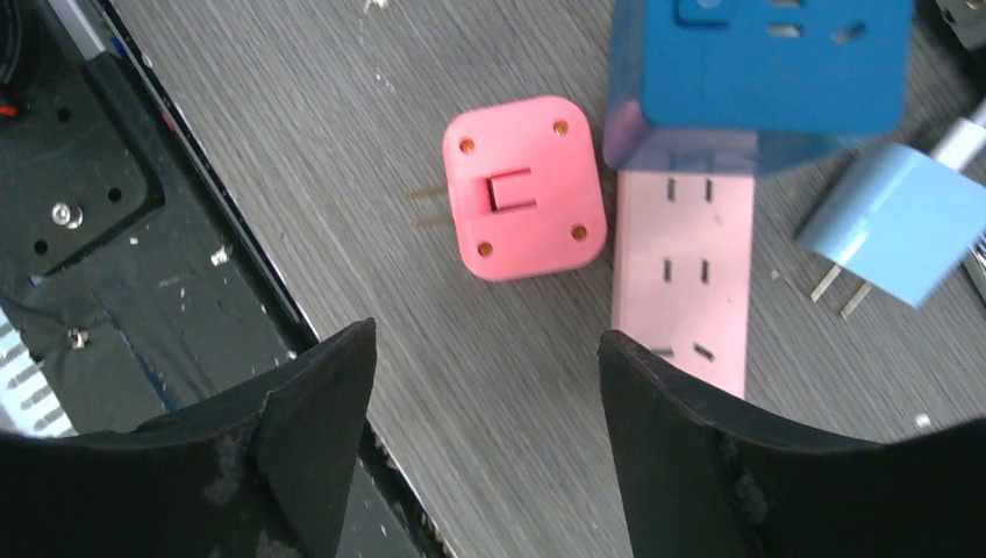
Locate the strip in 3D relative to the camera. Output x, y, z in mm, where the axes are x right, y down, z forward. (64, 2, 174)
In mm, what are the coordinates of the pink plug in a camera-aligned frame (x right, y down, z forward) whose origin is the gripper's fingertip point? (14, -51, 39)
